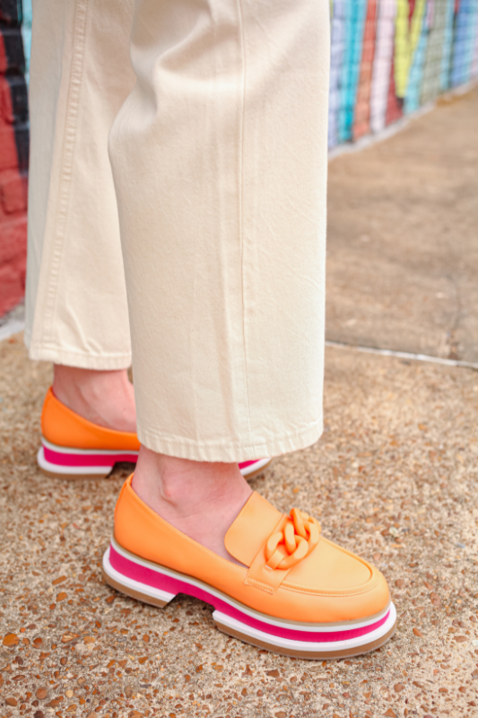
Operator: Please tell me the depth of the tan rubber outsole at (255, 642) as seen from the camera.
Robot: Roughly 860mm
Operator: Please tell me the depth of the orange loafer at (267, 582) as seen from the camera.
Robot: Roughly 850mm
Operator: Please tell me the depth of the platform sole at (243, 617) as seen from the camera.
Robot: Roughly 863mm
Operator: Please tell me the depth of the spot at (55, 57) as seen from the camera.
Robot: Roughly 951mm
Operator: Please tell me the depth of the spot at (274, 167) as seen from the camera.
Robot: Roughly 768mm
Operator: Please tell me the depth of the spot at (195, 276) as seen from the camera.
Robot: Roughly 781mm
